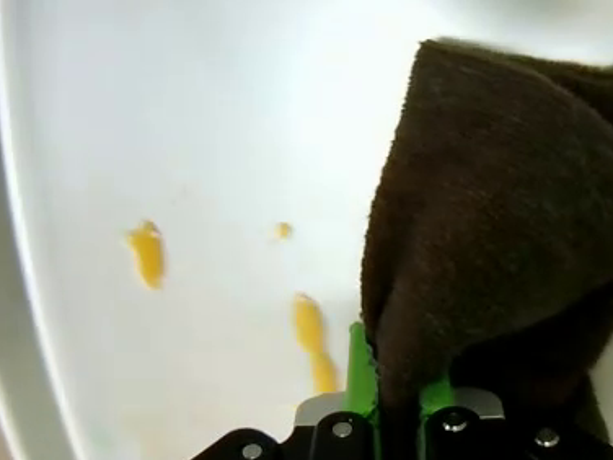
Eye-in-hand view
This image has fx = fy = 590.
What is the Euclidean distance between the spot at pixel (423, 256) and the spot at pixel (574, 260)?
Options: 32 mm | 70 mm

32 mm

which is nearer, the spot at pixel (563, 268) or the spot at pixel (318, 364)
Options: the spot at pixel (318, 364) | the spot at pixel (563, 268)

the spot at pixel (563, 268)

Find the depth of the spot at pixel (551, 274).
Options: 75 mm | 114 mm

114 mm

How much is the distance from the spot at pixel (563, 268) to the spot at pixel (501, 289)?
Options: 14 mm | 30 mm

14 mm

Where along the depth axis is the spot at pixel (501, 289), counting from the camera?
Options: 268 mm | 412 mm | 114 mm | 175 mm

114 mm

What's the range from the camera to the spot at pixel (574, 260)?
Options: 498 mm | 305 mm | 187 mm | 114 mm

114 mm

